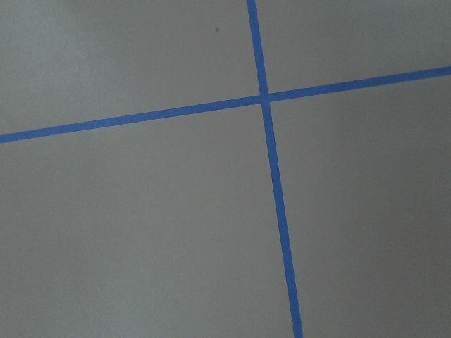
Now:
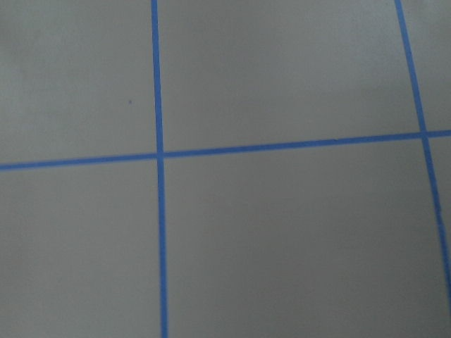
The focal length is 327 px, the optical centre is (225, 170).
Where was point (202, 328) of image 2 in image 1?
[338, 312]
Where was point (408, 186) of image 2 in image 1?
out of view
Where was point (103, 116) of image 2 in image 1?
[185, 52]
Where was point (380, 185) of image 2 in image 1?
out of view
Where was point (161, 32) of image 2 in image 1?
out of view
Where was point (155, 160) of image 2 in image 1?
[259, 105]
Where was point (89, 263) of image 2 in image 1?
[188, 239]
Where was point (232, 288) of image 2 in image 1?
[374, 262]
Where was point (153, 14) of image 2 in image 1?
out of view
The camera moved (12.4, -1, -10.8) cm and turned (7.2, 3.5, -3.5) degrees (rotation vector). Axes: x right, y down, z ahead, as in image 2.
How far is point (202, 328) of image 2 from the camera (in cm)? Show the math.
In image 1: (338, 312)
Lens distortion: small
With the camera's turn undone = (338, 312) rotated by (-7.2, -3.5, 3.5) degrees = (312, 367)
Parallax in x = 312 - 202 = 110 px
Pixels from centre = 312 - 225 = 87 px
Depth = (focal length * move right - pixels from centre * move ahead) / parallax = (327 * 12.4 - 87 * (-10.8)) / 110 = (4054.8 - (-939.6)) / 110 = 4994.4 / 110 = 45.4 cm
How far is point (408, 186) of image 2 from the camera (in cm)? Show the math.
In image 1: out of view, so can't triangulate
Estimated depth ~ 48.2 cm
